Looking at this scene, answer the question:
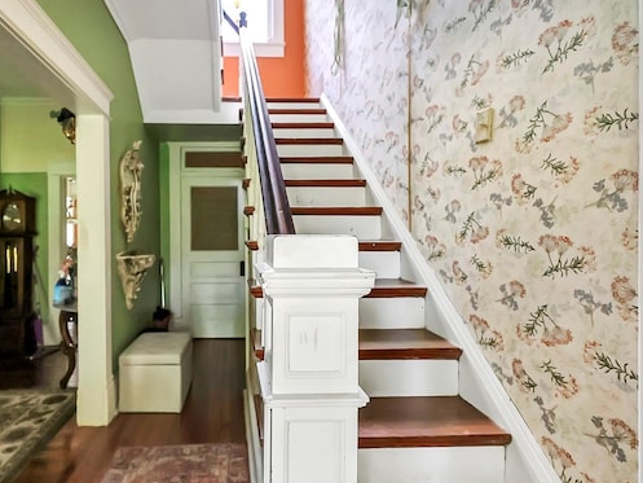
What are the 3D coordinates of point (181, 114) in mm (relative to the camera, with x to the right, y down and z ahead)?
(-1204, -1085, 3478)

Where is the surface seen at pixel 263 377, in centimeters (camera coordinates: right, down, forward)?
(-15, 35, 104)

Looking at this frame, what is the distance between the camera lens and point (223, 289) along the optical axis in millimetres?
4512

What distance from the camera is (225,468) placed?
1.97m

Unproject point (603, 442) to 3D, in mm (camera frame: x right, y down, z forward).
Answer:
(715, 513, 1107)

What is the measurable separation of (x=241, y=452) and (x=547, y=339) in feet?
5.27

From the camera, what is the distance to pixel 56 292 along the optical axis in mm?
2776

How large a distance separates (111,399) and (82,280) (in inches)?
30.0

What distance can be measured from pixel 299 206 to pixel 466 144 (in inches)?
40.7

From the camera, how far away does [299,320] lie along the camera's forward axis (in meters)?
0.85

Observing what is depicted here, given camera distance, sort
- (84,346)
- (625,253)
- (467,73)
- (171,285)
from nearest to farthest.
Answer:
1. (625,253)
2. (467,73)
3. (84,346)
4. (171,285)

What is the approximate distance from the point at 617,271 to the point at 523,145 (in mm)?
499

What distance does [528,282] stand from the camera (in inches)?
53.7

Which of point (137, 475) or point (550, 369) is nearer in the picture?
point (550, 369)

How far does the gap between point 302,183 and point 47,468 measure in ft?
6.47

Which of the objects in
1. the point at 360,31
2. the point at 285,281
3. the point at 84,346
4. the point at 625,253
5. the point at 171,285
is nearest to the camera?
the point at 285,281

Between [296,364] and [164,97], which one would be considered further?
[164,97]

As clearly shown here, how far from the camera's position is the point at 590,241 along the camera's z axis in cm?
115

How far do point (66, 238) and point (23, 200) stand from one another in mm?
524

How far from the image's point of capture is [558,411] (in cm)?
124

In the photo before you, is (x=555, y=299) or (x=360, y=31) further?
(x=360, y=31)

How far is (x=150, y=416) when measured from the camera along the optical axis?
252cm

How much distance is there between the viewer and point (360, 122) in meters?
2.92
